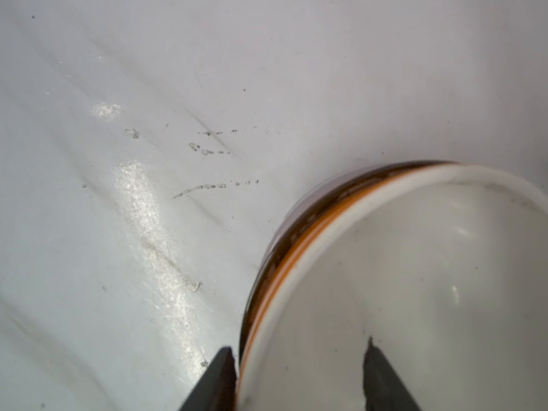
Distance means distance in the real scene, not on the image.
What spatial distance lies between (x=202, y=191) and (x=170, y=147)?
0.03m

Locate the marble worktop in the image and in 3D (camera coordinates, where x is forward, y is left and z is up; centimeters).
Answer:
(96,56), at (18.0, 9.7, 7.7)

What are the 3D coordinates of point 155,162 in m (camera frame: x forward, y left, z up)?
(0.188, 0.066, 0.024)

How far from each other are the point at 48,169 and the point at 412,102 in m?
0.21

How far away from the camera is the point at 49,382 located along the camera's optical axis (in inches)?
8.34

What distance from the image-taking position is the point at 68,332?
20.6cm

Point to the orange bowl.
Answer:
(447, 307)

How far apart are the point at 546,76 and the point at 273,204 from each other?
169 millimetres

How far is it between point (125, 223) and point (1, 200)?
0.07m

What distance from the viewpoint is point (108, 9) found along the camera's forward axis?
0.577 ft

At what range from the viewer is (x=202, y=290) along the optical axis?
198 mm

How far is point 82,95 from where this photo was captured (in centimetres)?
18.4

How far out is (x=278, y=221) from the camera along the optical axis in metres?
0.19

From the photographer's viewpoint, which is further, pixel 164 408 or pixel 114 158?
pixel 164 408

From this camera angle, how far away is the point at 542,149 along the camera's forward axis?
0.570 feet

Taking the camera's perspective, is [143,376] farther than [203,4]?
Yes

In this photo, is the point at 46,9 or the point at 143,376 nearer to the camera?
the point at 46,9

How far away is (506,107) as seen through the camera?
0.562 feet

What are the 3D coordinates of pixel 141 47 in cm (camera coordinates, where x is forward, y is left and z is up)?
(17.8, 7.2, 8.2)
